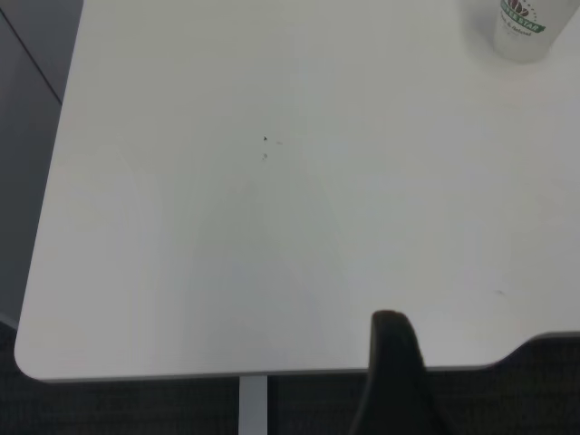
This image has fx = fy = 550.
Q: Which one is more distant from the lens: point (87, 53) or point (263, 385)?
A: Point (263, 385)
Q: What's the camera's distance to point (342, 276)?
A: 19.2 inches
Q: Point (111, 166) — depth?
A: 21.7 inches
